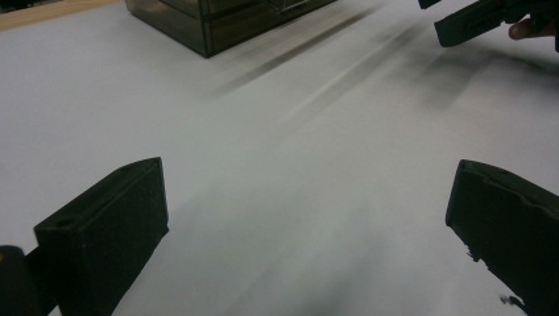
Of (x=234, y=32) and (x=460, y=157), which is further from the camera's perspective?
(x=234, y=32)

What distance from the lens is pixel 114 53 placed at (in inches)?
10.24

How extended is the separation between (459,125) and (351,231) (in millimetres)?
139

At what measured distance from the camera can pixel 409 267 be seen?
0.483 ft

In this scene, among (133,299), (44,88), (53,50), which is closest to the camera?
(133,299)

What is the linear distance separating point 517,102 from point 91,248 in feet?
1.066

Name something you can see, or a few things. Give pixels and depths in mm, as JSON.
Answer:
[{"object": "box", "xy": [218, 20], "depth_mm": 250}]

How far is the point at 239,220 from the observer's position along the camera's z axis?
158 millimetres

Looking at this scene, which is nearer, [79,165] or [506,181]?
[506,181]

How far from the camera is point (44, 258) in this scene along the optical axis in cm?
5.6

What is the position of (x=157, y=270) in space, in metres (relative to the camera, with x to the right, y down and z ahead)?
(-0.059, 0.054, 0.138)

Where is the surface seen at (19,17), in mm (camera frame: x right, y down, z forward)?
(-299, -162, 328)

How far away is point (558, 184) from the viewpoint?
0.632 feet

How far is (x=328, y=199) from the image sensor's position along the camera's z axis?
0.171 meters

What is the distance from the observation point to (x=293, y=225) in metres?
0.158

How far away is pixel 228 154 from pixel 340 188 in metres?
0.075

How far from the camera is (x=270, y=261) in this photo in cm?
14.5

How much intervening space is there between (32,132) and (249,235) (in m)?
0.166
